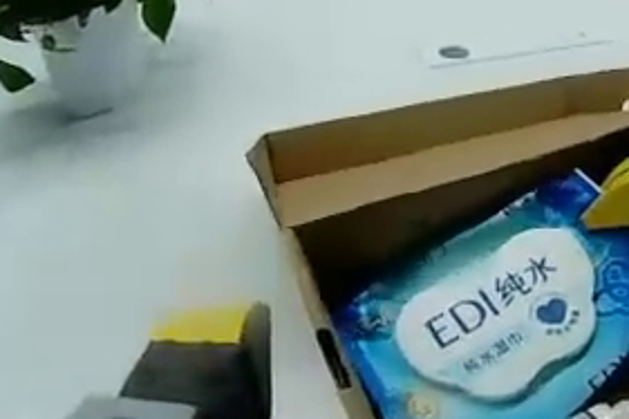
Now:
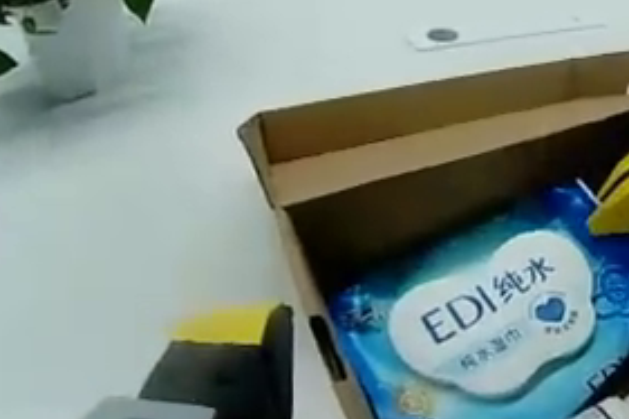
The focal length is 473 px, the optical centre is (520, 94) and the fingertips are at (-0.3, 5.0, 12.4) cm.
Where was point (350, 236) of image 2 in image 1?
[355, 245]
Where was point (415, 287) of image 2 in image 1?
[419, 293]
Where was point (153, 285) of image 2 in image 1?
[164, 299]
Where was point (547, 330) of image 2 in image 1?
[549, 331]
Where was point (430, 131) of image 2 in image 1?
[434, 148]
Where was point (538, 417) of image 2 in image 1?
[540, 418]
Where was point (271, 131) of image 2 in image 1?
[278, 151]
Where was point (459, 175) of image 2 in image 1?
[462, 188]
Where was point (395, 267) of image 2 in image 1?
[400, 274]
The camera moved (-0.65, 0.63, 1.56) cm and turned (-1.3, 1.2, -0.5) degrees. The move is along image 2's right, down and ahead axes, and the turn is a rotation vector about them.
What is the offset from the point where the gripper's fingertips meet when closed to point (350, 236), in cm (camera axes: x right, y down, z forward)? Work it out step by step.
Match in image 1: (355, 245)
Lens distortion: too large to triangulate
Estimated depth ≈ 21.1 cm
Right of the camera ≈ -8.2 cm
Down from the camera ≈ 6.8 cm
Offset = (right, down, depth) - fingertips = (-8.2, 6.8, 21.1) - (-0.3, 5.0, 12.4) = (-7.9, 1.8, 8.7) cm
Between the fingers? no
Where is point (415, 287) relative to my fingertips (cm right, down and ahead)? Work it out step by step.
Match in image 1: (419, 293)
Lens distortion: too large to triangulate
Estimated depth ≈ 22.1 cm
Right of the camera ≈ -5.3 cm
Down from the camera ≈ 9.7 cm
Offset = (right, down, depth) - fingertips = (-5.3, 9.7, 22.1) - (-0.3, 5.0, 12.4) = (-5.0, 4.7, 9.7) cm
Between the fingers? no
